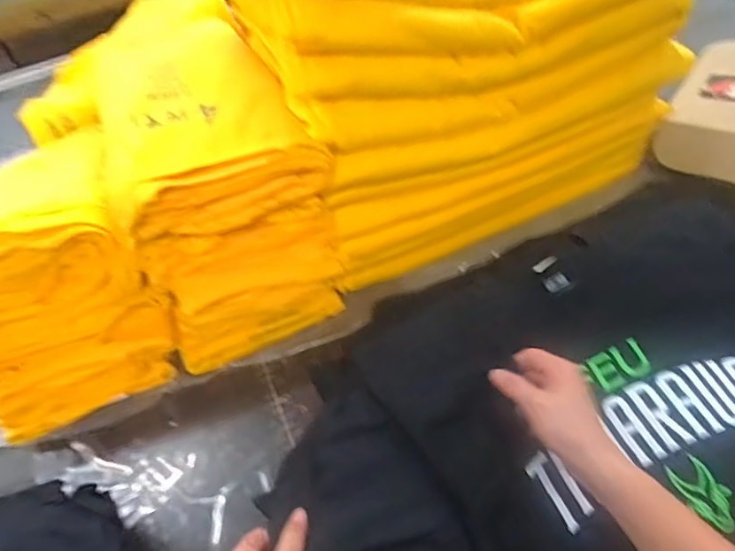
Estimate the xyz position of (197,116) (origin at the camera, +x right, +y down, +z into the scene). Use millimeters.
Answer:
(-187, -176, 558)

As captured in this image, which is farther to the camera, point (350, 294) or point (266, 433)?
point (350, 294)

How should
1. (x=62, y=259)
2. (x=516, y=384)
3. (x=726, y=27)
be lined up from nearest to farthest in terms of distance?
1. (x=516, y=384)
2. (x=62, y=259)
3. (x=726, y=27)

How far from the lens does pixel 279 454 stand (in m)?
0.60

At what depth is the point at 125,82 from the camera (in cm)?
62.5

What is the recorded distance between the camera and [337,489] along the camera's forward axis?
478 mm

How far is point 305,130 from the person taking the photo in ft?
1.74

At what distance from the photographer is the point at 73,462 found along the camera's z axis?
25.22 inches

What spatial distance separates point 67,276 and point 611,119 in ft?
2.50

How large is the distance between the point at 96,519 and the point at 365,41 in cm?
52.9

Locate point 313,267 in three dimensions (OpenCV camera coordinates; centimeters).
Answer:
(-6.8, -1.1, 63.9)

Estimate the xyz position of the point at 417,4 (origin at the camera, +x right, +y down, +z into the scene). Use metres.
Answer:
(0.053, -0.281, 0.505)

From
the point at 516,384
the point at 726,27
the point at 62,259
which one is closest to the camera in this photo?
the point at 516,384

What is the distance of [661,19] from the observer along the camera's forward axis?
24.64 inches

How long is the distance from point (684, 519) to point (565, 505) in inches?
4.81

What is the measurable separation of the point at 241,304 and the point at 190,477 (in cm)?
21.0

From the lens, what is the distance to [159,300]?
2.058 ft

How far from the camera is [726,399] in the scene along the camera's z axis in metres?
0.48

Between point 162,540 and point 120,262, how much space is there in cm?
30.9

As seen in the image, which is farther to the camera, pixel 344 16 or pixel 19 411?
pixel 19 411

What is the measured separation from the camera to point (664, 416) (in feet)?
1.57

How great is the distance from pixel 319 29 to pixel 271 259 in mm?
268

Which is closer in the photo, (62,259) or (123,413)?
(62,259)
